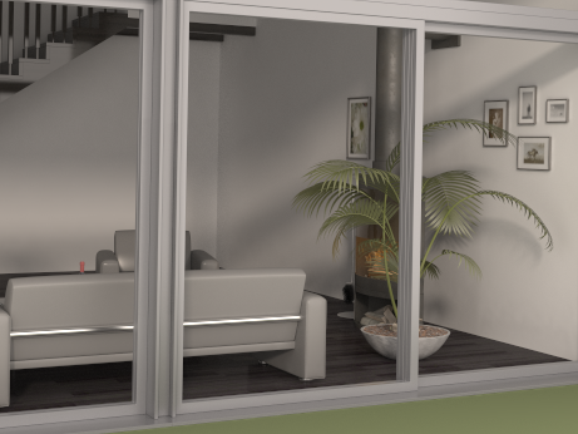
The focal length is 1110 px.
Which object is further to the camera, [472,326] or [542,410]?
[472,326]

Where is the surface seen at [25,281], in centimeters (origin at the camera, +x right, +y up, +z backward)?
(-143, -35, -606)

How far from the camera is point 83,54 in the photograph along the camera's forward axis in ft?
40.9

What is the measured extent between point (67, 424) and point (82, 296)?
2.56ft

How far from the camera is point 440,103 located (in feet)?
30.1

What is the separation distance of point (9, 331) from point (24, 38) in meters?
5.83

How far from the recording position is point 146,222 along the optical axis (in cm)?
590

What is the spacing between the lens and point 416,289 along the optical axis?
6.63 meters

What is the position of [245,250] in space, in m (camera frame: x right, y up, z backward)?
(-0.50, -0.37, -12.64)

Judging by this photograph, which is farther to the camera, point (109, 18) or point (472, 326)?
point (109, 18)

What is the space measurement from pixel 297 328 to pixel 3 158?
6.24 meters

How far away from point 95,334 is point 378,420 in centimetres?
166

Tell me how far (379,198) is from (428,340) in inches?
60.3

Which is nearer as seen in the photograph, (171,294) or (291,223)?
(171,294)

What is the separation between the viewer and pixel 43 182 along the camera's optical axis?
12367 millimetres

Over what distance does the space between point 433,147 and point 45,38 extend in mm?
5112

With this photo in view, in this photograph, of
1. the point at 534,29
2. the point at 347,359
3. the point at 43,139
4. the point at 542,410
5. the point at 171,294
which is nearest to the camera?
the point at 171,294

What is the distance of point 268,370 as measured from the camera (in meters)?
7.28

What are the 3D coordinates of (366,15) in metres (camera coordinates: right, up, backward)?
(0.45, 1.16, -6.35)

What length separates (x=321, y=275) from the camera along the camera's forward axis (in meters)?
11.1

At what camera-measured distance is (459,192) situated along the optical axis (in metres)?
8.49

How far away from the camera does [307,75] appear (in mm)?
11251

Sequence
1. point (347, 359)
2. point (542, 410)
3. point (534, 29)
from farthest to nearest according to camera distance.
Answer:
point (347, 359)
point (534, 29)
point (542, 410)
